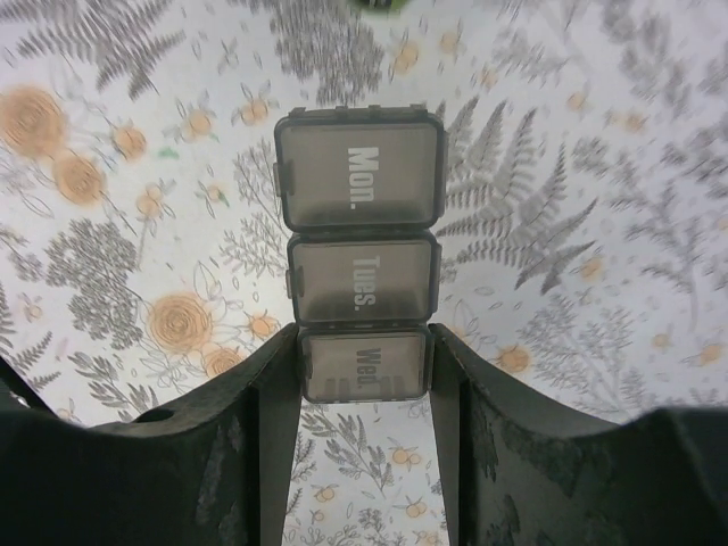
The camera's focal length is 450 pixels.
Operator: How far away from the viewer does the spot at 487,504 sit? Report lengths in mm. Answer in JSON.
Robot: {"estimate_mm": 74}
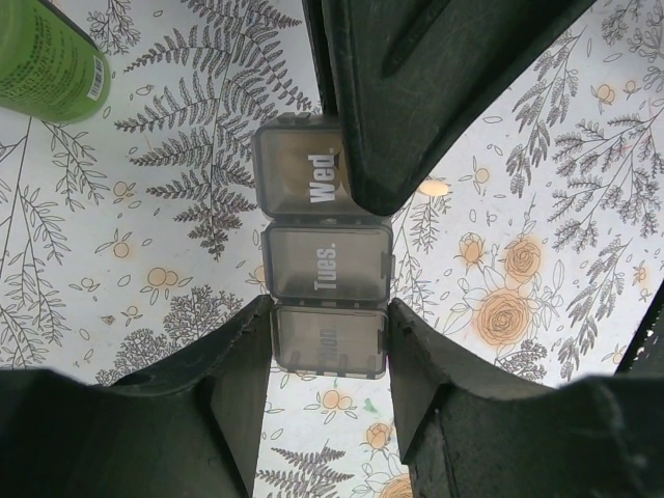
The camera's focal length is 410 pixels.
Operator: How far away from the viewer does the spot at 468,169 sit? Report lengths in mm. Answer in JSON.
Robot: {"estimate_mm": 254}
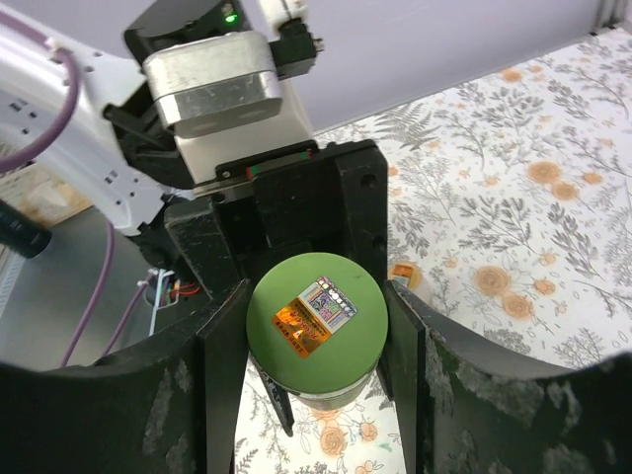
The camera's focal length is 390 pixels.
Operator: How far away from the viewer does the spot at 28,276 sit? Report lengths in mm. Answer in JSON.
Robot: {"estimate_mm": 744}
